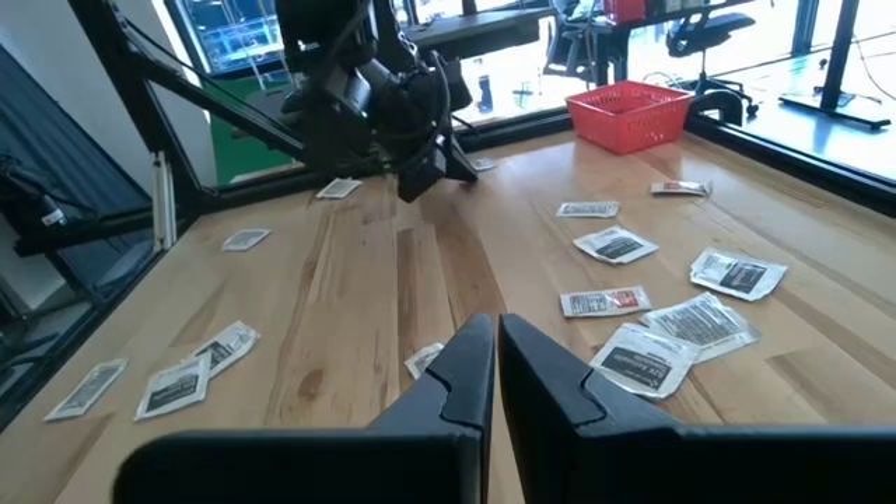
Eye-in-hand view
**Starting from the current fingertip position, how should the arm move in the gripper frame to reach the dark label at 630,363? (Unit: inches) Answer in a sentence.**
The move that takes the tool tip to the dark label at 630,363, in its own frame, is 3.8 in right, 4.3 in down and 5.7 in forward.

